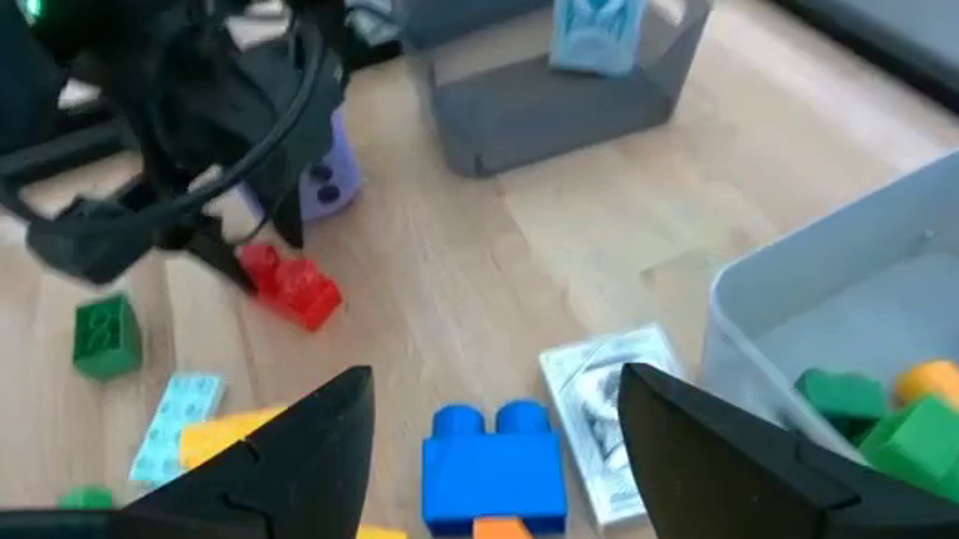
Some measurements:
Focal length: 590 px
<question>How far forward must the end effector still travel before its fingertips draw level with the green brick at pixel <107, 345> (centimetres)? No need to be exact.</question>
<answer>Still 22 centimetres.</answer>
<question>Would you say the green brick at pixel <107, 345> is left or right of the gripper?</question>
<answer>Left for the green brick at pixel <107, 345>.</answer>
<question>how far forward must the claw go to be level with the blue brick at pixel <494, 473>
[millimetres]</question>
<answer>The blue brick at pixel <494, 473>: 123 millimetres.</answer>
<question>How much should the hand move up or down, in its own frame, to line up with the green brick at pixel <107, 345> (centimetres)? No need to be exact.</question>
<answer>The TCP, moving up or down in the gripper frame to center on the green brick at pixel <107, 345>, needs to go 10 centimetres down.</answer>
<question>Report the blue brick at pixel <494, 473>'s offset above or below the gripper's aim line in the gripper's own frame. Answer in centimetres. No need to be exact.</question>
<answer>The up/down offset of the blue brick at pixel <494, 473> from the tool axis, in the end effector's frame, is 12 centimetres down.</answer>
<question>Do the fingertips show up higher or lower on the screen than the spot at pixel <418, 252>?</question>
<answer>In the picture, the fingertips appear lower than the spot at pixel <418, 252>.</answer>
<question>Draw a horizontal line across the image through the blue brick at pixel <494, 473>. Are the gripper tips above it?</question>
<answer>Yes.</answer>
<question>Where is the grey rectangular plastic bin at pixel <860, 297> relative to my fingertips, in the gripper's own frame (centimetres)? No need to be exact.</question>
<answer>Using the gripper's own axes, the move from the fingertips to the grey rectangular plastic bin at pixel <860, 297> is 22 centimetres right, 6 centimetres down and 20 centimetres forward.</answer>
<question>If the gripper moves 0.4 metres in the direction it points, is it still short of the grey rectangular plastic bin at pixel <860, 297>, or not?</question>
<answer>No</answer>
